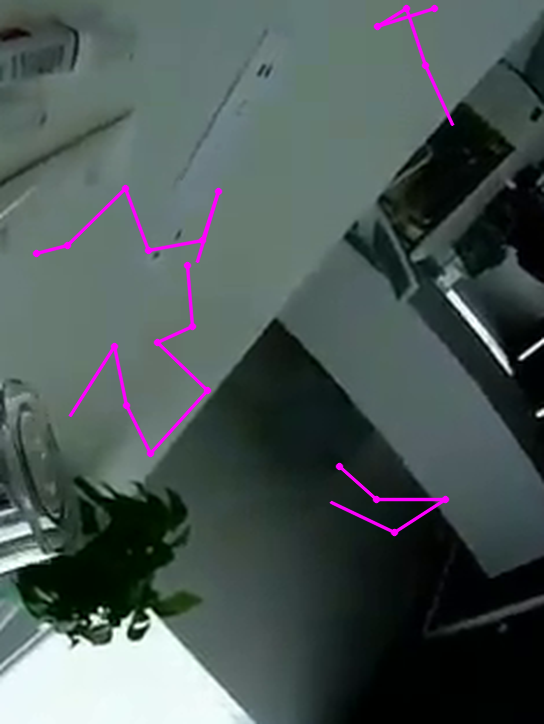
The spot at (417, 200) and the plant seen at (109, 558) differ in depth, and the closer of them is the plant seen at (109, 558).
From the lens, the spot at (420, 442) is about 3.08m away.
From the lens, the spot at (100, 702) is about 1.85m away.
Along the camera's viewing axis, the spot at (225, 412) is 3.40m out.
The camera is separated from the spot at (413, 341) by 2.91m.
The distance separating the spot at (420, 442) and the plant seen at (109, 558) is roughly 2.61m.
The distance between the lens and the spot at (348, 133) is 0.60m.
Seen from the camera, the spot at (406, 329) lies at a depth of 2.91m.
